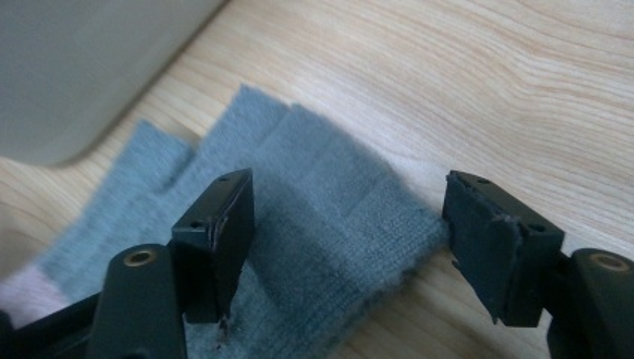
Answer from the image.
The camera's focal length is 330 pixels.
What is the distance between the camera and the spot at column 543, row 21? 13.2 centimeters.
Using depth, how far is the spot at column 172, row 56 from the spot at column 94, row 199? 8.0 centimeters.
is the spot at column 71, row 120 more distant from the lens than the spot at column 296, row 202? Yes.
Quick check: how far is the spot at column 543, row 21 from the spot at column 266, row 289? 14.9 centimeters.
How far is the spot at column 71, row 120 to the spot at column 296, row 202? 11.2 centimeters.
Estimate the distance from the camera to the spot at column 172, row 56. 16.6 centimeters.
